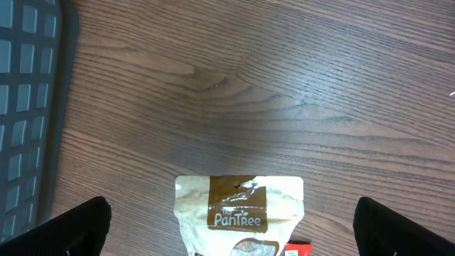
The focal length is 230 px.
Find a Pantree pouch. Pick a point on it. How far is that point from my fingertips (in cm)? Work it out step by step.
Where the fingertips would meet: at (226, 210), depth ≈ 9.5 cm
Pantree pouch: at (239, 212), depth ≈ 27.2 cm
Forward = object depth − fingertip depth = 27.2 − 9.5 = 17.7 cm
Right of the fingertips ≈ 1.3 cm
Down from the fingertips ≈ 6.5 cm
Straight-line distance = √(forward² + right² + down²) = √(17.7² + 1.3² + 6.5²) = 18.9 cm
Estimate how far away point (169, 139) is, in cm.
28.6
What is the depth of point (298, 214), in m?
0.27
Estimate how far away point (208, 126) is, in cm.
27.8
